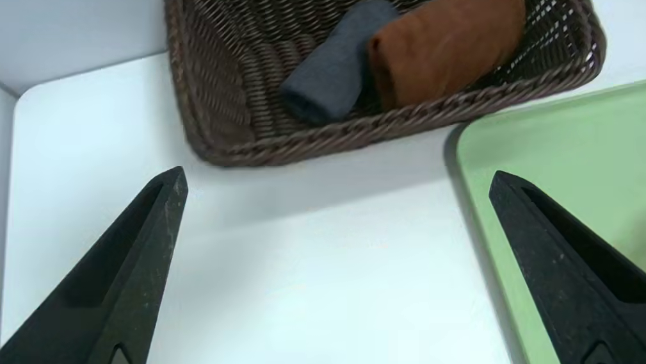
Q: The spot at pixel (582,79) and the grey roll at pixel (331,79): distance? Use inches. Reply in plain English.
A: It comes to 7.0 in.
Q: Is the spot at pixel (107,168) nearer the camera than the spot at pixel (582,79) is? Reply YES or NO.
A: NO
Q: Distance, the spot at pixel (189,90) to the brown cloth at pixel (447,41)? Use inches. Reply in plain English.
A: Estimated: 7.6 in.
